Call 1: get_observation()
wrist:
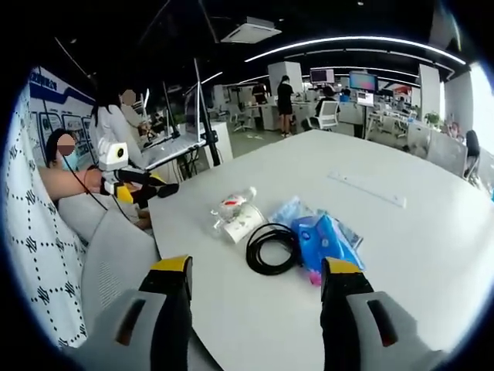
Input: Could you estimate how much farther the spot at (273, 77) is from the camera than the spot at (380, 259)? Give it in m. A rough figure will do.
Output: 4.6 m
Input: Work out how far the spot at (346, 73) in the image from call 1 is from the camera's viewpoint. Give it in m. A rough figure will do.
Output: 4.1 m
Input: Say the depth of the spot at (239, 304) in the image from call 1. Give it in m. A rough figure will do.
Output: 0.2 m
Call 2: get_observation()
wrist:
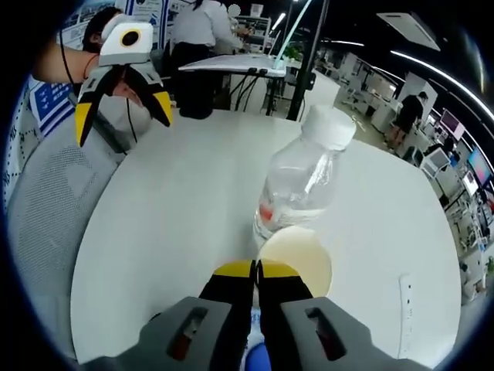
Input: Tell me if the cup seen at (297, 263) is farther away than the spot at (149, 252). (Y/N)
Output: N
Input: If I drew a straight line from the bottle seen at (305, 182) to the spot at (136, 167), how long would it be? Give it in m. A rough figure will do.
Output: 0.3 m
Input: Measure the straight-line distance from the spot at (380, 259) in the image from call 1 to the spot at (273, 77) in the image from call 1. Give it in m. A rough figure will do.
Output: 6.2 m
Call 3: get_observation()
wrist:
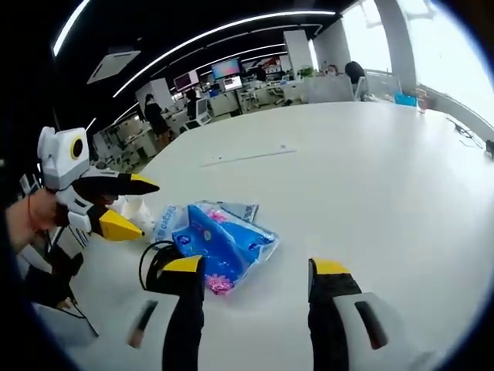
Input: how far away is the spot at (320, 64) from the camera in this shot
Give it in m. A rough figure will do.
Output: 4.0 m
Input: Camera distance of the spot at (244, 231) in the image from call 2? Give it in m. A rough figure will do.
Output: 0.2 m
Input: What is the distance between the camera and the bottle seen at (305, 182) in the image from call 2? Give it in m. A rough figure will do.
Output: 0.1 m
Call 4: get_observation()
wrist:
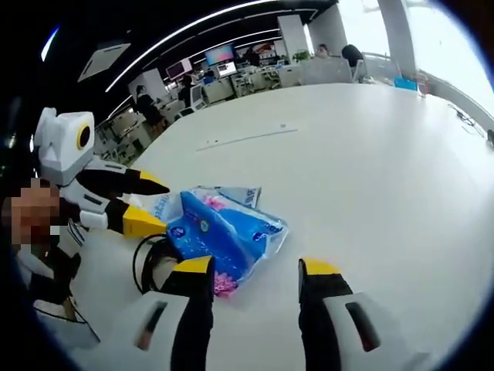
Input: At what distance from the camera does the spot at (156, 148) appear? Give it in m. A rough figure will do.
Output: 0.7 m
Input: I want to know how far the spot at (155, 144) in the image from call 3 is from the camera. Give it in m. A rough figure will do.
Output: 3.5 m
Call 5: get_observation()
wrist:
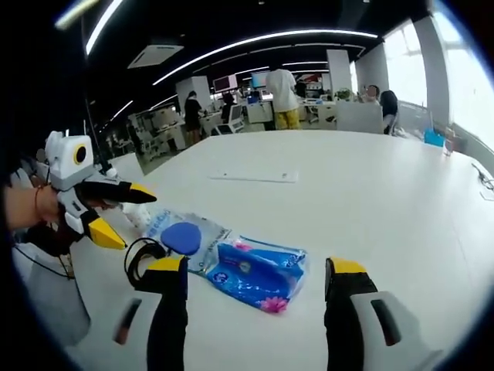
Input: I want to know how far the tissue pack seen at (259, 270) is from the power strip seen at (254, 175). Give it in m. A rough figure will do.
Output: 0.3 m
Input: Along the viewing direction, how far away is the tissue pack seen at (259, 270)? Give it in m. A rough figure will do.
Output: 0.2 m
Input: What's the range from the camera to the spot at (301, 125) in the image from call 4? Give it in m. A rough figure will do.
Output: 0.4 m
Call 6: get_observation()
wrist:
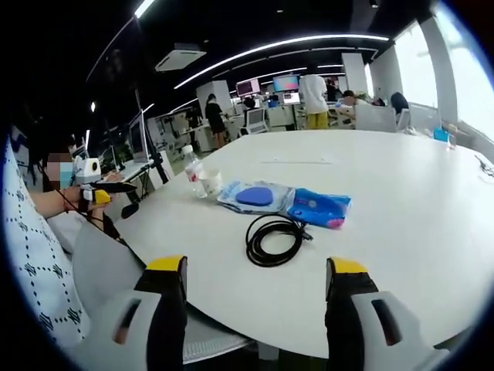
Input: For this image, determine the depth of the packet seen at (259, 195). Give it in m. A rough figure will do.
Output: 0.5 m
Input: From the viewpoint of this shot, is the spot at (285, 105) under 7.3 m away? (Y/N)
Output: Y
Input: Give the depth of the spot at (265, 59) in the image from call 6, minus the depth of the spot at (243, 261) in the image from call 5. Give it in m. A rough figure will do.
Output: 4.1 m
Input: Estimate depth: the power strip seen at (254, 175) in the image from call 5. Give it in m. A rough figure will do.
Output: 0.5 m
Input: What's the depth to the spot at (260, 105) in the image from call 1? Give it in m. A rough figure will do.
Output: 4.2 m
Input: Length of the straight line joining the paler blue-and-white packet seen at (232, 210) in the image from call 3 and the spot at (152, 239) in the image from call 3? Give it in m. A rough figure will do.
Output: 0.2 m
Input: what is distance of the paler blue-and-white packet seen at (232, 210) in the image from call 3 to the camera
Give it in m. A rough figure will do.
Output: 0.3 m
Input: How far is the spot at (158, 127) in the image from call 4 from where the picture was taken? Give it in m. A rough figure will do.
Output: 2.9 m
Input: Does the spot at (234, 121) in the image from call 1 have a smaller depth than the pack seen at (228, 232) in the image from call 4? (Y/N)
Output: N
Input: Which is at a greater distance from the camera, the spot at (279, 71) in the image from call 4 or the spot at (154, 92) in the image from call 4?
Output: The spot at (154, 92) in the image from call 4
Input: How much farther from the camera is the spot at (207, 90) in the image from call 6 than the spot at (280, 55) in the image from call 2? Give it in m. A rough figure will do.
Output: 4.7 m
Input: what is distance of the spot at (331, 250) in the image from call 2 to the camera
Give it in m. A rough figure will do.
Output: 0.2 m
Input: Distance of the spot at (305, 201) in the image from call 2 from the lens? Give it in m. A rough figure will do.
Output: 0.1 m
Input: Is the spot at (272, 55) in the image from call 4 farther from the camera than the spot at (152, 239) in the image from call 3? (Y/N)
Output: Y
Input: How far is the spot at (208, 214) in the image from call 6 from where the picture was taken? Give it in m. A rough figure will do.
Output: 0.4 m
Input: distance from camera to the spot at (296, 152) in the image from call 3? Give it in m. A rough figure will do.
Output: 0.4 m
